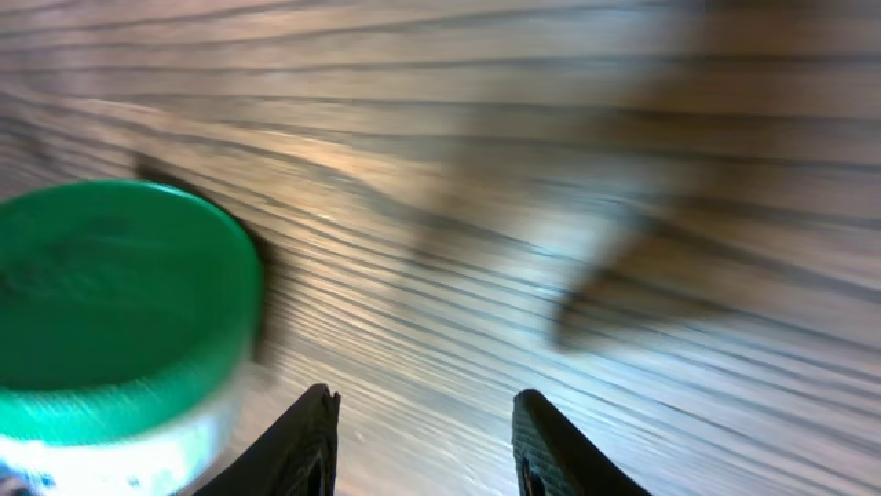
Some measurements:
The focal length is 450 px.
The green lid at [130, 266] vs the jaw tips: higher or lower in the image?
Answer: Higher.
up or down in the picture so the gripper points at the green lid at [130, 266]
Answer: Up.
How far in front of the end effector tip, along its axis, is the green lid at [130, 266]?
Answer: 2.2 cm.
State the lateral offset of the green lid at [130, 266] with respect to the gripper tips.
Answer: Left 7.4 cm.
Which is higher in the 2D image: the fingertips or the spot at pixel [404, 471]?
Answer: The fingertips.
